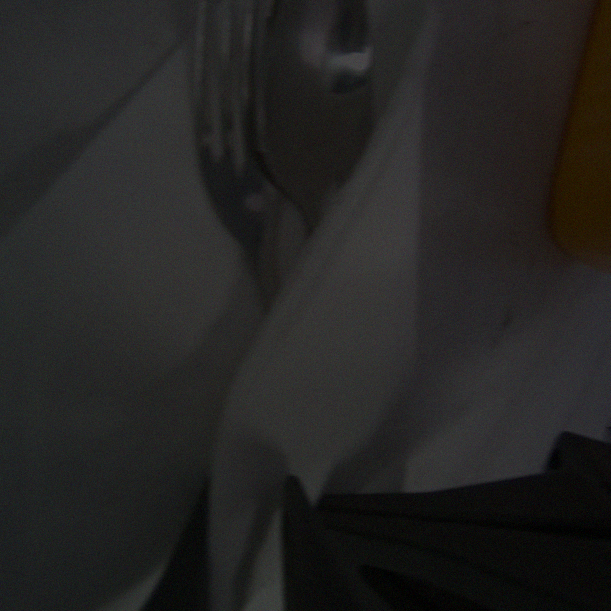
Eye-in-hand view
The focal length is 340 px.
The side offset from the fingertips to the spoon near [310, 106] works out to 1.5cm right.
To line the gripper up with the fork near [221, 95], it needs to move 0.7cm left.
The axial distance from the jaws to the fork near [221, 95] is 2.9cm.
